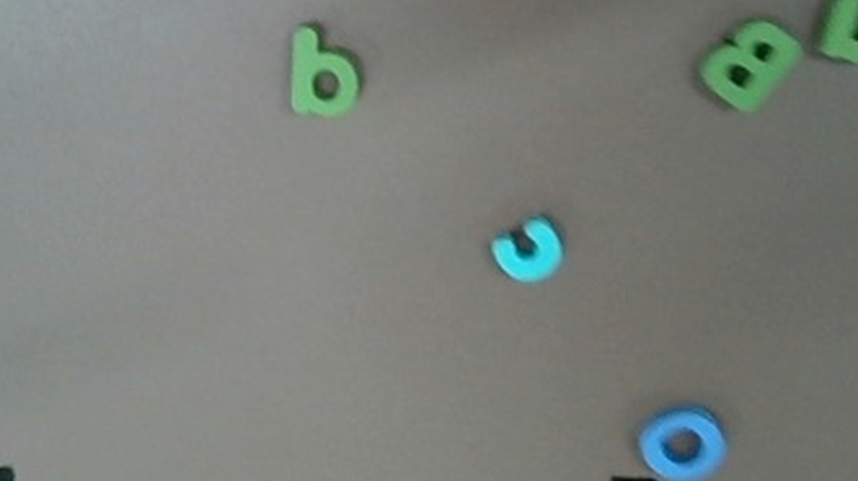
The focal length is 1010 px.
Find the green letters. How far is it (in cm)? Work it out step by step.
Location: (324, 73)
Edge pixels: (290, 69), (360, 69)
Span in pixels = 360 - 290 = 70 px
Real span ≈ 2.6 cm
Distance from the camera = focal length · real span / span in pixels = 1010 · 2.6 / 70 = 37.5 cm
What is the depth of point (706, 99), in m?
0.377
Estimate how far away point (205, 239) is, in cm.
40.1
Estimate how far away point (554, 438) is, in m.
0.426
